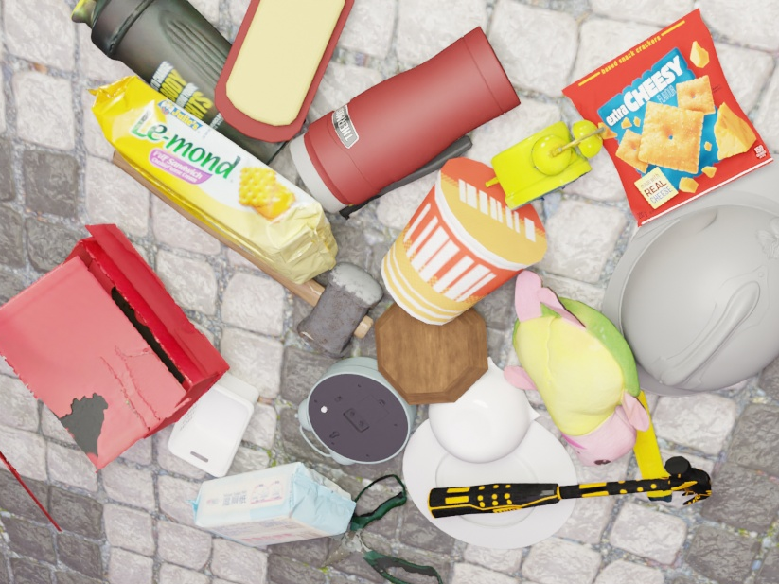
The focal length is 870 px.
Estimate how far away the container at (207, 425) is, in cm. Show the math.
Edges: (238, 379), (191, 465)
Physical span across the line of sight ~ 11.9 cm
Span in the image = sqrt((238 - 191)**2 + (465 - 379)**2) = 98 px
Depth = focal length * physical span / span in the image = 870 * 11.9 / 98 = 105.6 cm
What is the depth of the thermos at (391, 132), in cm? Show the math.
Edges: (303, 184), (504, 71)
Physical span across the line of sight ~ 21.0 cm
Span in the image = sqrt((504 - 303)**2 + (184 - 71)**2) = 231 px
Depth = focal length * physical span / span in the image = 870 * 21.0 / 231 = 79.1 cm
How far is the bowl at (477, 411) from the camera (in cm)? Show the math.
Edges: (445, 451), (523, 390)
Physical span across the line of sight ~ 10.7 cm
Span in the image = sqrt((523 - 445)**2 + (451 - 390)**2) = 99 px
Depth = focal length * physical span / span in the image = 870 * 10.7 / 99 = 94.0 cm
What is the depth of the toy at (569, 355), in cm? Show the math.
Edges: (516, 279), (651, 429)
Physical span across the line of sight ~ 20.0 cm
Span in the image = sqrt((651 - 516)**2 + (429 - 279)**2) = 202 px
Depth = focal length * physical span / span in the image = 870 * 20.0 / 202 = 86.1 cm
